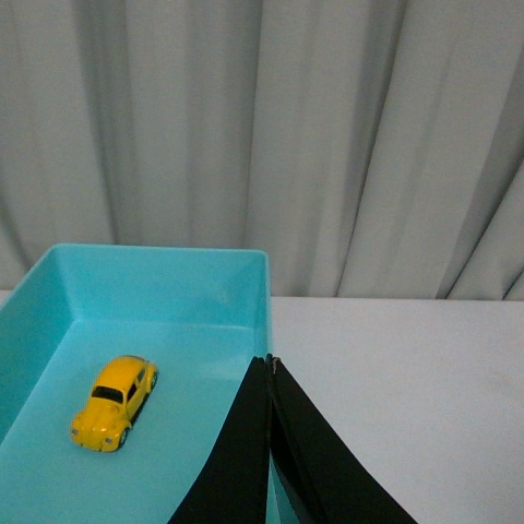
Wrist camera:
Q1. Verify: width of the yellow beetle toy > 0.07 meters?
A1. No

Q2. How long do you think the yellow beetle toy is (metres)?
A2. ~0.091 meters

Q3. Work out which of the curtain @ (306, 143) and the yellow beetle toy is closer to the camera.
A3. The yellow beetle toy

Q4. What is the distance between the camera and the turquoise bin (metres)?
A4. ~0.441 meters

